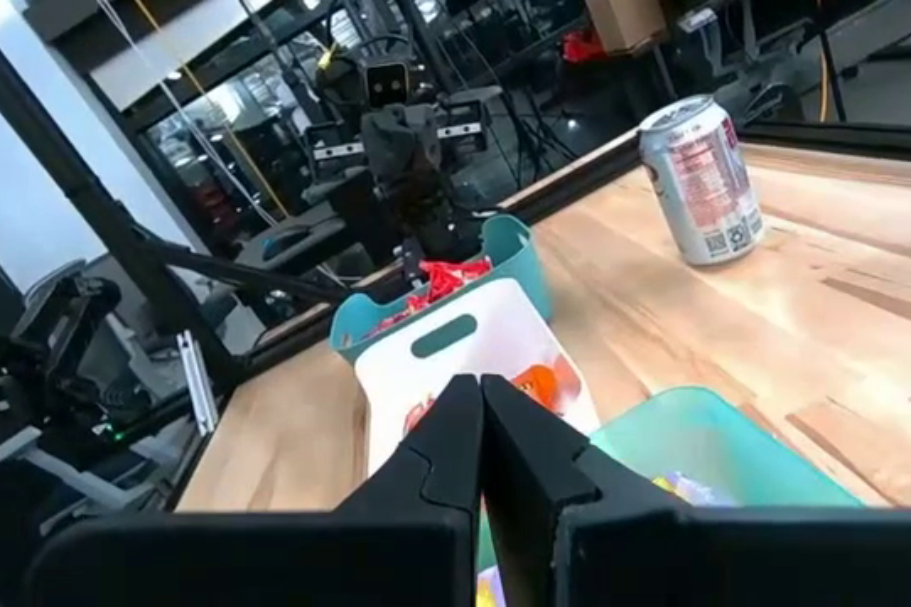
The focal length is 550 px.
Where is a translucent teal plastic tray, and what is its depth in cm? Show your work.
Location: (685, 435)
Edge pixels: (719, 493), (742, 415)
Size in pixels = sqrt((742 - 719)^2 + (493 - 415)^2) = 81 px
Physical size ≈ 3.5 cm
Depth = focal length * physical size / size in pixels = 550 * 3.5 / 81 = 23.8 cm
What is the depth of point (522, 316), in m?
0.414
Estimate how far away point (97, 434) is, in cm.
83.1
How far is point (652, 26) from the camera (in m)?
2.787
